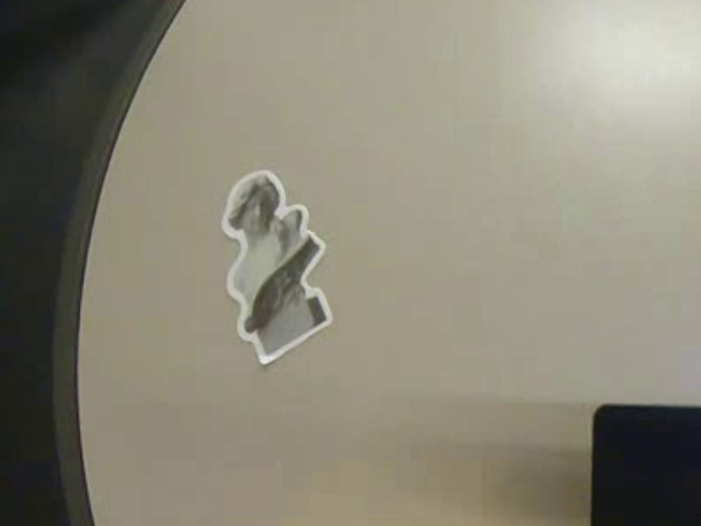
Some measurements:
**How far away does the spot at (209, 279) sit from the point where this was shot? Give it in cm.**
About 18.4 cm.

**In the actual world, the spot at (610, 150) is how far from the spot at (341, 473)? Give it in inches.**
About 4.8 in.

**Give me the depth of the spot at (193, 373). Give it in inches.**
About 7.1 in.

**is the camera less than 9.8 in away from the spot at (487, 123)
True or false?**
True.

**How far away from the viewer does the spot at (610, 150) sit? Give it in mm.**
About 135 mm.

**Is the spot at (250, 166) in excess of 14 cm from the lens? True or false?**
True.

